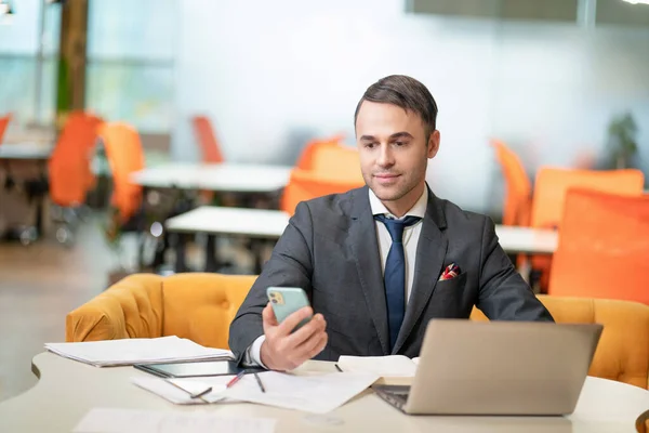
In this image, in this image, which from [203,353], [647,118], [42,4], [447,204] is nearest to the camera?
[203,353]

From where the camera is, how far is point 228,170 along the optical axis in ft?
27.7

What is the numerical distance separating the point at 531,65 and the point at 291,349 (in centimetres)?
620

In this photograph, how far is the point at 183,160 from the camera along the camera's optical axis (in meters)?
8.68

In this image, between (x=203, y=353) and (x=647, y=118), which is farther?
(x=647, y=118)

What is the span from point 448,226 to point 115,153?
537 centimetres

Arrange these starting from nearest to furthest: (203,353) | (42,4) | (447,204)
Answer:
(203,353), (447,204), (42,4)

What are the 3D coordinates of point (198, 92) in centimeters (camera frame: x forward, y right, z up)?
(845, -105, 103)

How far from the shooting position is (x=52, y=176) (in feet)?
31.8

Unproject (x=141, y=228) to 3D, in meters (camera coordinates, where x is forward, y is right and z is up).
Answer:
(7.16, -1.30, -0.09)

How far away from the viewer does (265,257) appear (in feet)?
31.0

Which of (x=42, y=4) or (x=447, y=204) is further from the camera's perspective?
(x=42, y=4)

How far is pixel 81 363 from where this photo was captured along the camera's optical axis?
2.22m

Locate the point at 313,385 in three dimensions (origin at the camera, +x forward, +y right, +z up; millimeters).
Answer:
(2068, -23, -346)

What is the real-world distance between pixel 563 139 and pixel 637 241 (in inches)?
133

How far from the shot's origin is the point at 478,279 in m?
2.67

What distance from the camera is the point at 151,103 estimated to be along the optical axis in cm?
1351

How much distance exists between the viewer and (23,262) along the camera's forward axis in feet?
29.6

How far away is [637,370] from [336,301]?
3.40ft

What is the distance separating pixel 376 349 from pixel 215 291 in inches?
28.6

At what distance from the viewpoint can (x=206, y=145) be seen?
27.7 feet

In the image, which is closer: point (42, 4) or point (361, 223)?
point (361, 223)

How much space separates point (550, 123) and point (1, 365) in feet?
14.9
